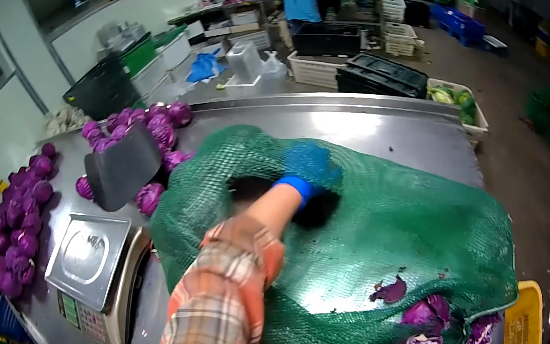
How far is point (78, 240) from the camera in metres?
0.524

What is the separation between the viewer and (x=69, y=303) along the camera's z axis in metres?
0.417

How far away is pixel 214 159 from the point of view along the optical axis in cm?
40.5

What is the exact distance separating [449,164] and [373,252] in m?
0.354

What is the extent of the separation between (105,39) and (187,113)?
1.856 m

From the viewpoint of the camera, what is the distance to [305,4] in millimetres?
2029

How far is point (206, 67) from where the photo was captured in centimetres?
253.4

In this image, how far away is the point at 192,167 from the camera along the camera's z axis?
1.302 feet

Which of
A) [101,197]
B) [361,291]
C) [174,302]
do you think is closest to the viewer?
[174,302]

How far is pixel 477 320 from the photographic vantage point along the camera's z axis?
0.287 m

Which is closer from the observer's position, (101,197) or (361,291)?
(361,291)

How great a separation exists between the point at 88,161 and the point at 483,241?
1.090 metres

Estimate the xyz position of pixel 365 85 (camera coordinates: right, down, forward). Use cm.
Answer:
(57.6, -56.1, 144.6)

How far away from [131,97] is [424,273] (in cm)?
253.0

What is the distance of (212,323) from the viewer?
0.188m

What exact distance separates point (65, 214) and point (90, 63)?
1664 mm

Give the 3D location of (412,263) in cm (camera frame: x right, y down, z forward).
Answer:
(28.8, 18.1, 42.9)

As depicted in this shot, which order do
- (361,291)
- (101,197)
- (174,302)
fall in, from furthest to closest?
(101,197)
(361,291)
(174,302)

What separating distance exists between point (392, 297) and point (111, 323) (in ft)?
1.999

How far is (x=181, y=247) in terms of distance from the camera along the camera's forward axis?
0.348m

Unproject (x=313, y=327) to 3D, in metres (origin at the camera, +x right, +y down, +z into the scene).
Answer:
(0.064, 0.243, 0.332)
